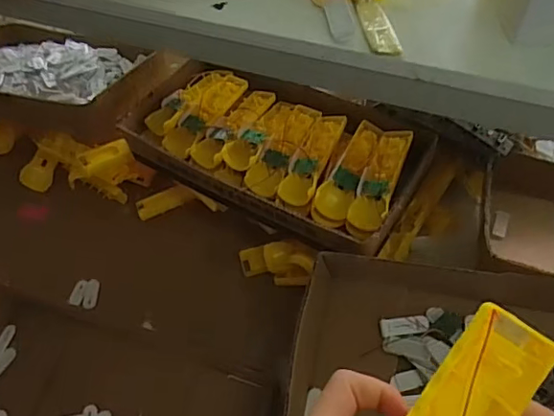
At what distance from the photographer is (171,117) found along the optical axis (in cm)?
84.0

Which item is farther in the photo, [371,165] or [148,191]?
[148,191]

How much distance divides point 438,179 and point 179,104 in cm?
41.8

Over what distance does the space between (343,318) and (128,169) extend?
1.499 feet

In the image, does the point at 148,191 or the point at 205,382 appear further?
the point at 148,191

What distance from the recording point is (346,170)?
72.7 centimetres

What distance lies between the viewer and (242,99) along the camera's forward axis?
860 mm

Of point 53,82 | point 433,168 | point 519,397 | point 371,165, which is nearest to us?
point 519,397

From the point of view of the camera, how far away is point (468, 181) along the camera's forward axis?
2.743ft

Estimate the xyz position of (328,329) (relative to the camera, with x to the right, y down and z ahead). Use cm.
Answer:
(6.4, 15.0, 67.3)

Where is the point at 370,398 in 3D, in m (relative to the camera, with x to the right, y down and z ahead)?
(0.047, 0.096, 0.275)

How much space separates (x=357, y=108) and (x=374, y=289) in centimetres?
31.2

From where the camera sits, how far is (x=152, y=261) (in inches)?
39.82

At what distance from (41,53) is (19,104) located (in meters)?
0.168

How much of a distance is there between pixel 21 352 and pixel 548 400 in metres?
0.677

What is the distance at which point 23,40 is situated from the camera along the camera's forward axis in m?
1.135

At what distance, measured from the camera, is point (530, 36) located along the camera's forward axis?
430mm

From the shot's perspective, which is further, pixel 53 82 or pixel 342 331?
pixel 53 82

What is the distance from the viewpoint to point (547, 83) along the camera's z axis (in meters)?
0.420

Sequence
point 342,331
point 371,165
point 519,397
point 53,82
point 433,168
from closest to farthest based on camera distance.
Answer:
1. point 519,397
2. point 342,331
3. point 371,165
4. point 433,168
5. point 53,82

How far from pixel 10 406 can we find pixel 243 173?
44.3 centimetres

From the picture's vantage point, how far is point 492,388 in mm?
261

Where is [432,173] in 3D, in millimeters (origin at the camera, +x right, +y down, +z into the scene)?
(238, -52, 830)
